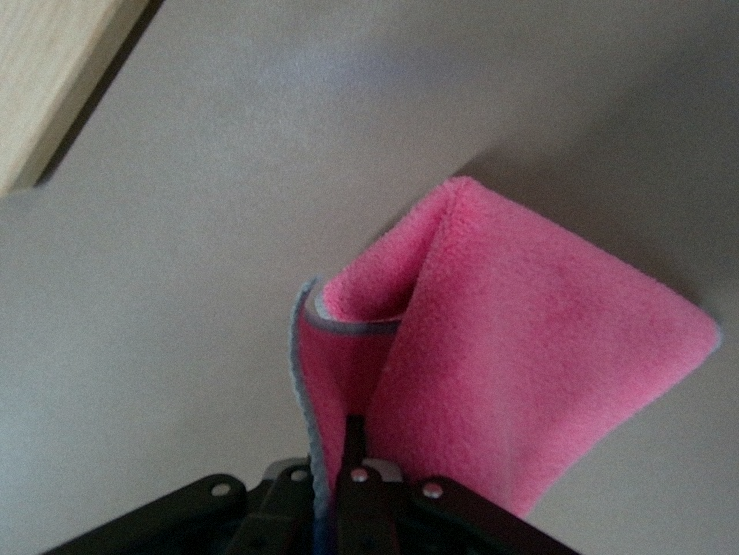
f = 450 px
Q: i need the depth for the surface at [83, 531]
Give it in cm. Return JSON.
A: {"answer_cm": 29.9}
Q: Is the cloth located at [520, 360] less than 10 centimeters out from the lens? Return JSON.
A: {"answer": false}
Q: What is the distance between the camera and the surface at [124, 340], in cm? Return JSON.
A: {"answer_cm": 22.1}
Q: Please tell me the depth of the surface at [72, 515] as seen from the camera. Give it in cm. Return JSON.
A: {"answer_cm": 29.1}
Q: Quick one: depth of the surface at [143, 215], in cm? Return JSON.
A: {"answer_cm": 19.0}
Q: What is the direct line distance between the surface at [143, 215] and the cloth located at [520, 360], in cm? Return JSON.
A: {"answer_cm": 16.3}
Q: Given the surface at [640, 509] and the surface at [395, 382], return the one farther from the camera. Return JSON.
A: {"answer": "surface at [640, 509]"}
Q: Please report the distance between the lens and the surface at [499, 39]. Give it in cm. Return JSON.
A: {"answer_cm": 14.6}
